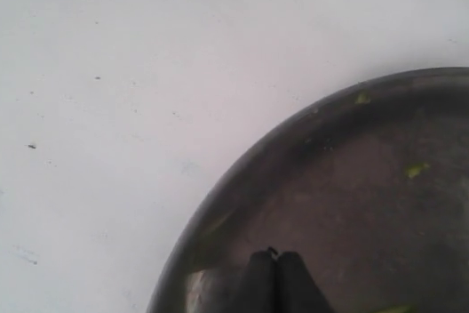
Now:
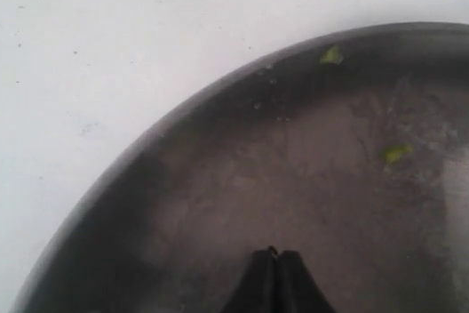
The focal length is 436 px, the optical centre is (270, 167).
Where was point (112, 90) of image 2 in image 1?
[201, 138]
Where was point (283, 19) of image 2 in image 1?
[323, 74]
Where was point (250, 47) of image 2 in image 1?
[299, 98]
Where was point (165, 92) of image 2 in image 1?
[239, 136]
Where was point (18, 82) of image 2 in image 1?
[137, 136]
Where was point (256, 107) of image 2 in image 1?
[307, 144]
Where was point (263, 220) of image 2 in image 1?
[318, 227]
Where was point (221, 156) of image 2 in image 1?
[284, 182]
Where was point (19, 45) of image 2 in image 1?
[136, 110]
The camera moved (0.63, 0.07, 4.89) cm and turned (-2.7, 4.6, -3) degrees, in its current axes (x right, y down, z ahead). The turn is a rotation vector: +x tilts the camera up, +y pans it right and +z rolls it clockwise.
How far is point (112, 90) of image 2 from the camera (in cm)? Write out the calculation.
Match in image 1: (201, 138)
Lens distortion: small
With the camera's turn undone = (201, 138) rotated by (2.7, -4.6, 3) degrees = (166, 112)
Parallax in x = 166 − 112 = 54 px
Pixels from centre = 166 − 270 = -104 px
Depth = (focal length × move right − pixels from centre × move ahead) / parallax = (436 × 0.63 − (-104) × 4.89) / 54 = (274.68 − (-508.56)) / 54 = 783.24 / 54 = 14.5 cm
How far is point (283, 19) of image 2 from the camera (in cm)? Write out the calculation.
Match in image 1: (323, 74)
Lens distortion: small
With the camera's turn undone = (323, 74) rotated by (2.7, -4.6, 3) degrees = (293, 55)
Parallax in y = 55 − 19 = 36 px
Pixels from centre = 55 − 167 = -112 px
Depth = (focal length × move down − pixels from centre × move ahead) / parallax = (436 × 0.07 − (-112) × 4.89) / 36 = (30.52 − (-547.68)) / 36 = 578.2 / 36 = 16.1 cm
